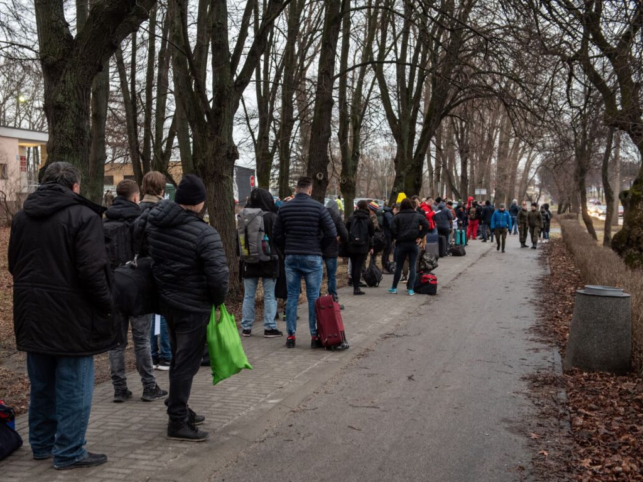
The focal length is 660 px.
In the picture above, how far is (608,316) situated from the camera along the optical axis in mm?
7084

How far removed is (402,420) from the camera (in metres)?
5.63

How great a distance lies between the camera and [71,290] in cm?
422

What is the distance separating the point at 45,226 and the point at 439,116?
19106mm

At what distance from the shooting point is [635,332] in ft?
23.5

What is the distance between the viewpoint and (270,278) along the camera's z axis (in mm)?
8964

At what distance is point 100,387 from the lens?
654 cm

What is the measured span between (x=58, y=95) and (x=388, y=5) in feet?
30.9

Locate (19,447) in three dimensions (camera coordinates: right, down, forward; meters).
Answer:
(-2.17, 1.48, 4.71)

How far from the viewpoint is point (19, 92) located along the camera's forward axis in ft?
106

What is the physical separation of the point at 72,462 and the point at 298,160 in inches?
1210

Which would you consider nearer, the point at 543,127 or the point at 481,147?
the point at 543,127

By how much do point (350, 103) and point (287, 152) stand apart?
2.78 meters

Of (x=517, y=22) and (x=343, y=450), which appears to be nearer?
(x=343, y=450)

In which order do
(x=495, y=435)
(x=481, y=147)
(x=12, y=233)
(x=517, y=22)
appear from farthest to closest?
1. (x=481, y=147)
2. (x=517, y=22)
3. (x=495, y=435)
4. (x=12, y=233)

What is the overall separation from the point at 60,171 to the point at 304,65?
2100cm

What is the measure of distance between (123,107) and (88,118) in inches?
692

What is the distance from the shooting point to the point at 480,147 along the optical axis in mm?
40784

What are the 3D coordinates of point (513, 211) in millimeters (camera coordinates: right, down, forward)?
(10014, -1521, 34758)

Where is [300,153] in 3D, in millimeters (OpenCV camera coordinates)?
(-1046, -4346, 32891)

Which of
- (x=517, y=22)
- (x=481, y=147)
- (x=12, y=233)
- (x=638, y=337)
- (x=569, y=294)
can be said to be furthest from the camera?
(x=481, y=147)

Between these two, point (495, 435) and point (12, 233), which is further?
point (495, 435)

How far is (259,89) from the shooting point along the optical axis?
71.7 feet
